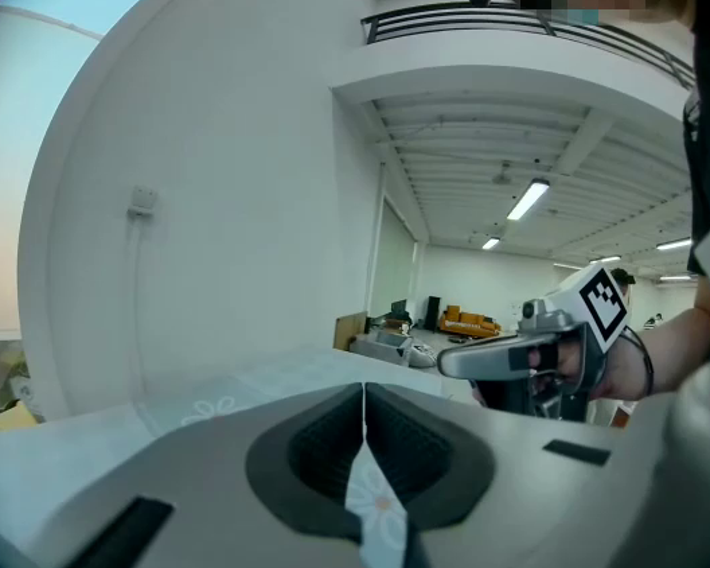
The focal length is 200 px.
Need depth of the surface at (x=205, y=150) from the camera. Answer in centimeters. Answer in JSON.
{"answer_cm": 56.7}
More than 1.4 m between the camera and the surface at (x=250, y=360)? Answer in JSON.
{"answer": false}
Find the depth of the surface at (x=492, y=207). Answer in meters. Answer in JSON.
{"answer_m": 2.852}
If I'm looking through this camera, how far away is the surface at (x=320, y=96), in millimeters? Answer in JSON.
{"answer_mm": 1026}
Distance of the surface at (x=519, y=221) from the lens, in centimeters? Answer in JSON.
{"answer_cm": 299.1}
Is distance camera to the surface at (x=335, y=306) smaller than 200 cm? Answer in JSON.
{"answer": true}
